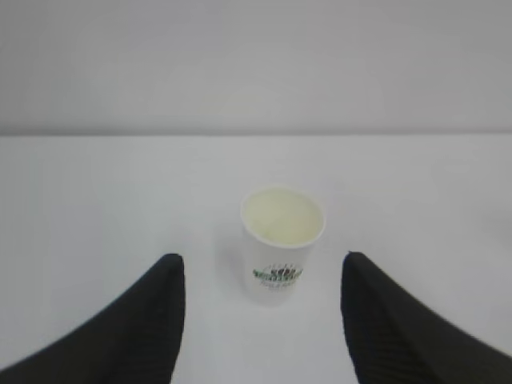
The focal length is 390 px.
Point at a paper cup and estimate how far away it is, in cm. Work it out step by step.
Position in the image: (283, 220)
Endpoints: (247, 288), (295, 190)
Size in the image = √((295 - 247)² + (288 - 190)²) = 109 px
Real size ≈ 12.5 cm
Distance from the camera = focal length · real size / size in the image = 390 · 12.5 / 109 = 44.7 cm
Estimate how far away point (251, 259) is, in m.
0.408
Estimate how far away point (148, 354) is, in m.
0.084
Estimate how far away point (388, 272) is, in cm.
50.9
